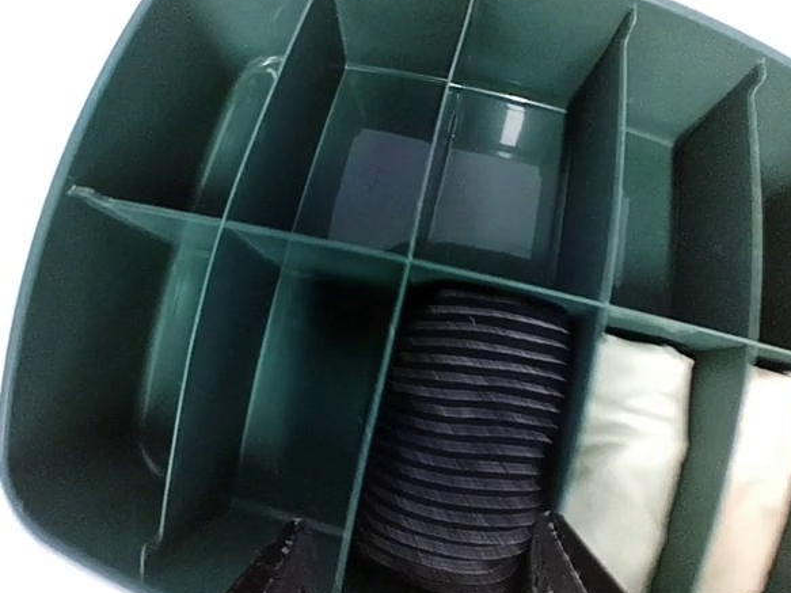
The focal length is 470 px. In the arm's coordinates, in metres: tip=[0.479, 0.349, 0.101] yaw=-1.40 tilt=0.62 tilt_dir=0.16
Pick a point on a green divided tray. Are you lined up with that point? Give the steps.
Green divided tray: at (80, 428)
Where the gripper would land if lowered straight down: (421, 507)
Error right in the picture ≈ -0.133 m
Error up in the picture ≈ 0.015 m
Picture right, in the arm's axes = (cos(yaw), sin(yaw)) = (cos(-1.40), sin(-1.40)) = (0.170, -0.985)
Picture up, in the arm's axes = (-sin(yaw), cos(yaw)) = (0.985, 0.170)
Move = error right · picture right + error up · picture up = -0.133 · (0.170, -0.985) + 0.015 · (0.985, 0.170) = (-0.008, 0.134) m
Goal = tip + move = (0.479, 0.349) + (-0.008, 0.134) = (0.471, 0.483) m
Distance to move = √((-0.008)² + 0.134²) = 0.134 m
Lined up (within 0.02 m)? 0.134 ≥ 0.02, so no
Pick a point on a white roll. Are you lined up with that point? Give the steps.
White roll: at (761, 482)
Where the gripper would land if lowered straight down: (421, 507)
Error right in the picture ≈ 0.129 m
Error up in the picture ≈ -0.010 m, ignoring height (the point only appears above the landing spot because of the viewpoint)
Picture right, in the arm's axes = (cos(yaw), sin(yaw)) = (cos(-1.40), sin(-1.40)) = (0.170, -0.985)
Picture up, in the arm's axes = (-sin(yaw), cos(yaw)) = (0.985, 0.170)
Move = error right · picture right + error up · picture up = 0.129 · (0.170, -0.985) + (-0.010) · (0.985, 0.170) = (0.012, -0.129) m
Goal = tip + move = (0.479, 0.349) + (0.012, -0.129) = (0.491, 0.220) m
Distance to move = √(0.012² + (-0.129)²) = 0.130 m
Lined up (within 0.02 m)? 0.130 ≥ 0.02, so no
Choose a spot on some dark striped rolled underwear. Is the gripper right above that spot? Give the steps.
Dark striped rolled underwear: at (475, 441)
Where the gripper would land if lowered straight down: (421, 507)
Error right in the picture ≈ 0.016 m
Error up in the picture ≈ 0.018 m
Picture right, in the arm's axes = (cos(yaw), sin(yaw)) = (cos(-1.40), sin(-1.40)) = (0.170, -0.985)
Picture up, in the arm's axes = (-sin(yaw), cos(yaw)) = (0.985, 0.170)
Move = error right · picture right + error up · picture up = 0.016 · (0.170, -0.985) + 0.018 · (0.985, 0.170) = (0.020, -0.013) m
Goal = tip + move = (0.479, 0.349) + (0.020, -0.013) = (0.499, 0.336) m
Distance to move = √(0.020² + (-0.013)²) = 0.024 m
Lined up (within 0.02 m)? 0.024 ≥ 0.02, so no
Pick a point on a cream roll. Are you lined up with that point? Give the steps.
Cream roll: at (632, 434)
Where the gripper would land if lowered straight down: (421, 507)
Error right in the picture ≈ 0.075 m
Error up in the picture ≈ 0.015 m
Picture right, in the arm's axes = (cos(yaw), sin(yaw)) = (cos(-1.40), sin(-1.40)) = (0.170, -0.985)
Picture up, in the arm's axes = (-sin(yaw), cos(yaw)) = (0.985, 0.170)
Move = error right · picture right + error up · picture up = 0.075 · (0.170, -0.985) + 0.015 · (0.985, 0.170) = (0.028, -0.071) m
Goal = tip + move = (0.479, 0.349) + (0.028, -0.071) = (0.507, 0.278) m
Distance to move = √(0.028² + (-0.071)²) = 0.076 m
Lined up (within 0.02 m)? 0.076 ≥ 0.02, so no
